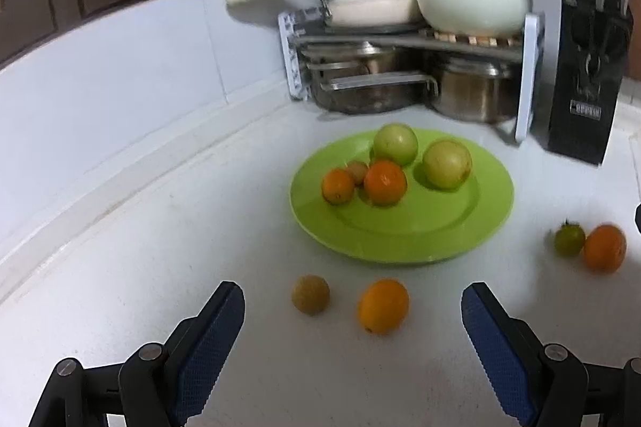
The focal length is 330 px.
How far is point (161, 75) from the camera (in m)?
0.39
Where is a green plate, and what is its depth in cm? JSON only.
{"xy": [442, 232], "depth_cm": 26.9}
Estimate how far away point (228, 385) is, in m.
0.18
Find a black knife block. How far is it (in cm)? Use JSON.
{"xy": [589, 77], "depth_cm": 29.5}
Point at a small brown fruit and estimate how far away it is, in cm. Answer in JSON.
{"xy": [310, 294], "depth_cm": 21.9}
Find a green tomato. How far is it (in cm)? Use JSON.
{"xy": [569, 238], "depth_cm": 22.9}
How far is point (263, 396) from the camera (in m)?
0.18
